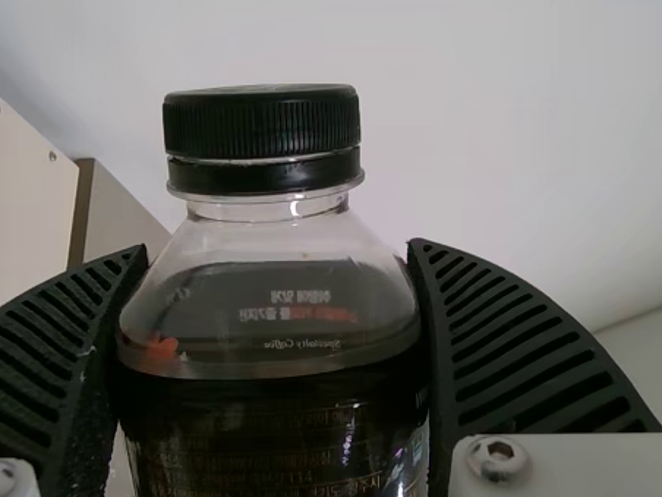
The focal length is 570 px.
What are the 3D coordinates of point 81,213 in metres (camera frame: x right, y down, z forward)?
(-0.369, -0.052, 0.834)

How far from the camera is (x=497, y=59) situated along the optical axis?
688mm

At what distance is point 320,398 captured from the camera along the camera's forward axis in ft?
0.307

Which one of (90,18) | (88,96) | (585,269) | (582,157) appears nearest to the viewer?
(90,18)

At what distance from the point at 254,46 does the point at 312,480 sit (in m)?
0.624

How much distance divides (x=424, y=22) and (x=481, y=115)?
18.8 centimetres

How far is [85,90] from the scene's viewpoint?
710 millimetres

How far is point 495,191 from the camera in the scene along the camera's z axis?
946mm

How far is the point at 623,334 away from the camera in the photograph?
164.3 cm

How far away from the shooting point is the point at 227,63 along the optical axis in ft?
2.204

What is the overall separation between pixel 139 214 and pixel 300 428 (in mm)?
939

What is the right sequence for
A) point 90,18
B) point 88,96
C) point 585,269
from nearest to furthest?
point 90,18 < point 88,96 < point 585,269

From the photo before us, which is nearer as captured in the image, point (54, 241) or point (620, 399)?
point (620, 399)

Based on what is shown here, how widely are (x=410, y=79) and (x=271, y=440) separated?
2.203 feet

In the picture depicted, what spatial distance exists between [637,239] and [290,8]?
863mm

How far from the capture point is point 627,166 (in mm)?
901

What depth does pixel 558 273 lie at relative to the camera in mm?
1245

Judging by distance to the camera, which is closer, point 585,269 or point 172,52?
point 172,52

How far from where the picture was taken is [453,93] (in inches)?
28.94

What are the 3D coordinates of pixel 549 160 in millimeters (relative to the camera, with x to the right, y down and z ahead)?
(337, -136, 878)

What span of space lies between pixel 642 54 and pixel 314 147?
738 mm

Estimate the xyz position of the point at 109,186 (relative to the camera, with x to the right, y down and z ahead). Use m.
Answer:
(-0.344, -0.096, 0.876)

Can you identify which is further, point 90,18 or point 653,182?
point 653,182
